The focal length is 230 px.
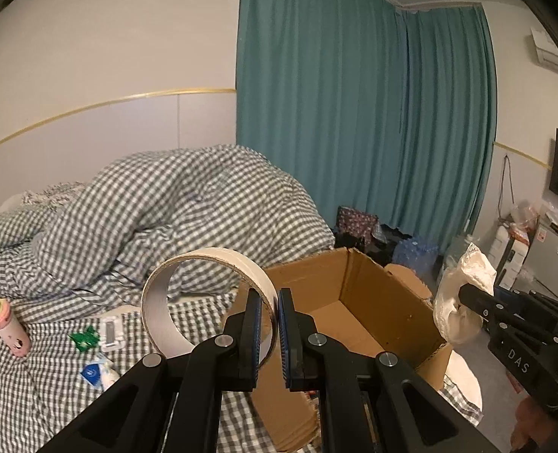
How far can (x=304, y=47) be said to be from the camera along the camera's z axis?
4.033ft

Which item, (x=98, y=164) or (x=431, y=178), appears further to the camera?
(x=431, y=178)

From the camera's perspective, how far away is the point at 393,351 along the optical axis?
0.359m

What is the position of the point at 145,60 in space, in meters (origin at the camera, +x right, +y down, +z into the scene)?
(-0.693, -0.903, 0.858)

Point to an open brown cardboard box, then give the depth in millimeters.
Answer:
[356,299], 463 millimeters

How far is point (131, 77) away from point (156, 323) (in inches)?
52.54

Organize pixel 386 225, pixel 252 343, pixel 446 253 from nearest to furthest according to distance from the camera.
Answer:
pixel 252 343, pixel 446 253, pixel 386 225

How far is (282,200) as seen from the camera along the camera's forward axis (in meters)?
0.621

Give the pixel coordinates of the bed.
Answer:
[49,386]

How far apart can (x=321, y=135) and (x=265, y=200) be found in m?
1.223

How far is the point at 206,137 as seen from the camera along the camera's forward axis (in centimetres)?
121.0

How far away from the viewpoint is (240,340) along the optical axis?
0.078 metres

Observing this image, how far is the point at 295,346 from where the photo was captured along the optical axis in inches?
2.89

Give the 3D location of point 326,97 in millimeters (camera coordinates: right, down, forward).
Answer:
(353, -926, 1474)

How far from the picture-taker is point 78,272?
1.252 ft

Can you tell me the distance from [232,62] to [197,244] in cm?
115.7

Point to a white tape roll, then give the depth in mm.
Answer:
(185, 299), 510 mm

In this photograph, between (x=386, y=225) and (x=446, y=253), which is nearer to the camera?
(x=446, y=253)

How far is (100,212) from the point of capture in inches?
14.92

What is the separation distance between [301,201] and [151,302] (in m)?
0.594
